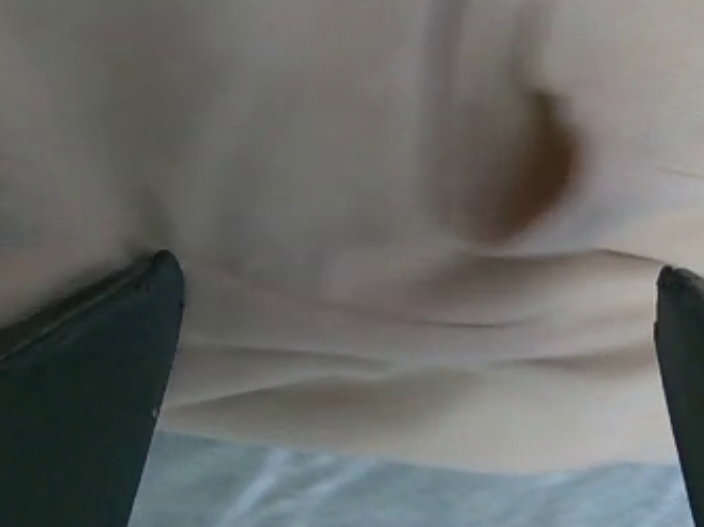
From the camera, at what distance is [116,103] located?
0.146 m

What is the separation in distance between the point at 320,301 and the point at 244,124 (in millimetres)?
48

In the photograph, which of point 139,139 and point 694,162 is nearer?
point 139,139

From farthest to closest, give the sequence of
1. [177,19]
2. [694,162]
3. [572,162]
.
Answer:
[694,162] → [572,162] → [177,19]

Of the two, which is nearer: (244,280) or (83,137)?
(83,137)

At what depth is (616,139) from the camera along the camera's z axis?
199 millimetres

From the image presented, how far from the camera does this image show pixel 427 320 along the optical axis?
0.202 metres

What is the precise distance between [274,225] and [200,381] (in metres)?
0.039

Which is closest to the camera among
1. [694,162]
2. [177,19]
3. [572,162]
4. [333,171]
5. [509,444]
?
[177,19]

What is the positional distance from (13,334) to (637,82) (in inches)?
5.87

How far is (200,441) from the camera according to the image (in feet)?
0.641

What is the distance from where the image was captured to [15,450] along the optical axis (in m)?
0.101

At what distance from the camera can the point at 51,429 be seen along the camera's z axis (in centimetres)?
10.9

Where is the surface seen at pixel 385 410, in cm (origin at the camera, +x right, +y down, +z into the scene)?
(0.9, 3.7, 21.7)

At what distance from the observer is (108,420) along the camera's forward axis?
0.126 m

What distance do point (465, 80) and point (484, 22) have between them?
0.013m

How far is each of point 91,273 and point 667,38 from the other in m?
0.140

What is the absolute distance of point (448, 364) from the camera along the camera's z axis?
0.215m

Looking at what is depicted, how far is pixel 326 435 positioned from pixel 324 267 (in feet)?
0.165

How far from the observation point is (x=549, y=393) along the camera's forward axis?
24.3 cm

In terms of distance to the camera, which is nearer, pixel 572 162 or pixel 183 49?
pixel 183 49

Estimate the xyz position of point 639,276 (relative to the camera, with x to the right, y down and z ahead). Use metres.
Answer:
(0.082, 0.004, 0.228)

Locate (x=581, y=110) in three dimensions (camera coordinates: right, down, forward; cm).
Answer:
(5.5, -3.7, 19.0)
